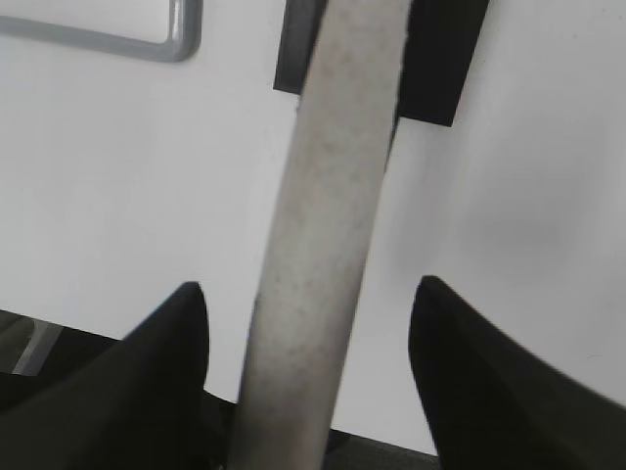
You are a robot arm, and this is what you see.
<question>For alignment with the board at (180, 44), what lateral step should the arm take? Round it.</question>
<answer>Left 0.05 meters.</answer>
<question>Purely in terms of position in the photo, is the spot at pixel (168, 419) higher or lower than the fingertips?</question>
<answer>Lower.</answer>
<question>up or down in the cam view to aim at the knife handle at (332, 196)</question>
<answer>Up.</answer>
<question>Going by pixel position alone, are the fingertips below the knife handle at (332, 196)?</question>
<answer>Yes.</answer>
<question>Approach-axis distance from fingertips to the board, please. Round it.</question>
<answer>~0.11 meters.</answer>
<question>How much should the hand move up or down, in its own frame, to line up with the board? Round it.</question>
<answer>Up 0.06 meters.</answer>
